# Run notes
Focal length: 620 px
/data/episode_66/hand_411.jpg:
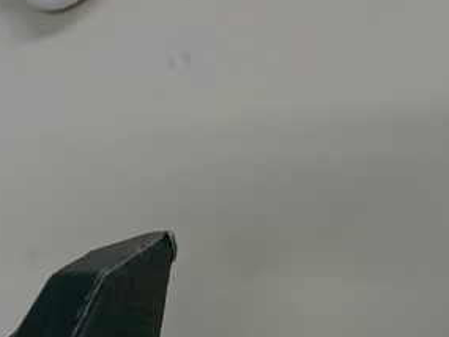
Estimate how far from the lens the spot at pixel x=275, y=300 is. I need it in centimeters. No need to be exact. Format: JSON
{"estimate_cm": 11}
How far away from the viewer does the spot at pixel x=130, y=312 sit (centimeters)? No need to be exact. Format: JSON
{"estimate_cm": 8}
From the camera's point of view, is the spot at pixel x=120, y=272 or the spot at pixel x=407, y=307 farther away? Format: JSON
{"estimate": "spot at pixel x=407, y=307"}
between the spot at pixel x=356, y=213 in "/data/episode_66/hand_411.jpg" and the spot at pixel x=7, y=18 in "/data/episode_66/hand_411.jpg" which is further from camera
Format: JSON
{"estimate": "spot at pixel x=7, y=18 in \"/data/episode_66/hand_411.jpg\""}
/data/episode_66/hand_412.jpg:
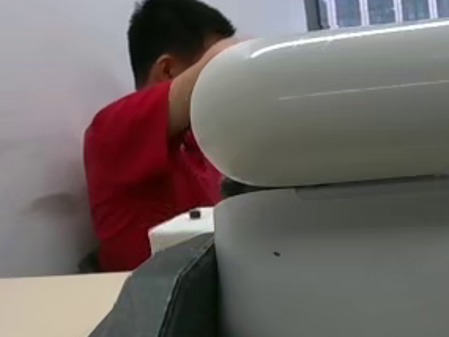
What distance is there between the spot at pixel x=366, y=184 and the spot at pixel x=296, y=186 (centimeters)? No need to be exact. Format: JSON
{"estimate_cm": 1}
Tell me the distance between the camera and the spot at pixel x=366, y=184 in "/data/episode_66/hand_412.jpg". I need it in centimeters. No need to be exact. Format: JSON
{"estimate_cm": 9}
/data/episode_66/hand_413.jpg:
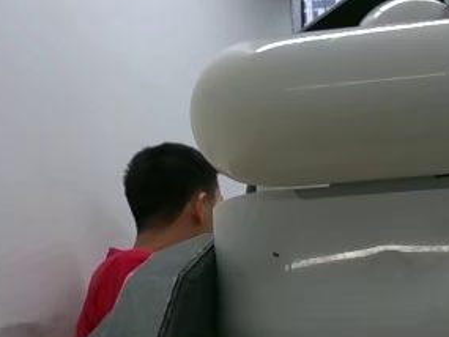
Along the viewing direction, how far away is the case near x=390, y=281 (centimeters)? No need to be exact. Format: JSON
{"estimate_cm": 8}
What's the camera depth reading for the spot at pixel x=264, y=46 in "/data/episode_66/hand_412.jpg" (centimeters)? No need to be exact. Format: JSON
{"estimate_cm": 8}
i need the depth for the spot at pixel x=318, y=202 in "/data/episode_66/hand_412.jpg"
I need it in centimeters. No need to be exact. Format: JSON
{"estimate_cm": 9}
